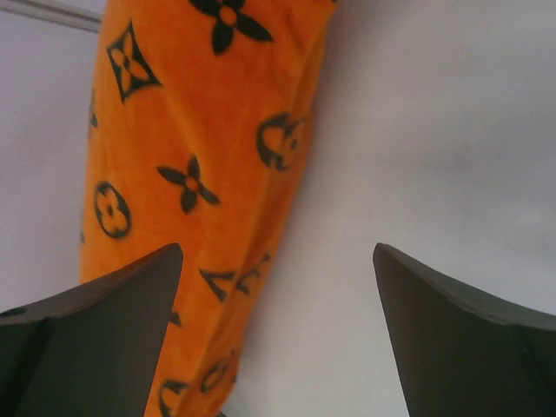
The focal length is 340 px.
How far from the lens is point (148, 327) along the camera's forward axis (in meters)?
0.11

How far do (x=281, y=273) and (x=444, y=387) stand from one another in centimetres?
32.1

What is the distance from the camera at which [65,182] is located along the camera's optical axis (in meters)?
0.68

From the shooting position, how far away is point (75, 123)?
686mm

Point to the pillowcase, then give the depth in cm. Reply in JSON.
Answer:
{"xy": [191, 130], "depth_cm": 27.7}

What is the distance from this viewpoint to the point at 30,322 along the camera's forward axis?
6.4 cm

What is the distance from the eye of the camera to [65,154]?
26.67 inches

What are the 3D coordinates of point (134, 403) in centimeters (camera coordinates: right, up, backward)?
(-4.4, -5.9, -10.2)

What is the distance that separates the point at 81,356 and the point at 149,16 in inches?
10.61

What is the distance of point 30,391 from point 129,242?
28.4cm

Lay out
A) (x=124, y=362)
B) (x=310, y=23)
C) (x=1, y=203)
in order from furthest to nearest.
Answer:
(x=1, y=203)
(x=310, y=23)
(x=124, y=362)

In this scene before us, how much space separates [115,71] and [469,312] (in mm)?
317

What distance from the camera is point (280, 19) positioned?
9.74 inches

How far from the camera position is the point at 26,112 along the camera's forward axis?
2.048 ft

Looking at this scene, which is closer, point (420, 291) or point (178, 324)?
point (420, 291)

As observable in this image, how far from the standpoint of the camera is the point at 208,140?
0.906 feet

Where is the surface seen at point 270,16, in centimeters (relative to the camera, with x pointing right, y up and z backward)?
(-0.4, 14.8, -24.7)

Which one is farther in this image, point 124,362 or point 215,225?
point 215,225
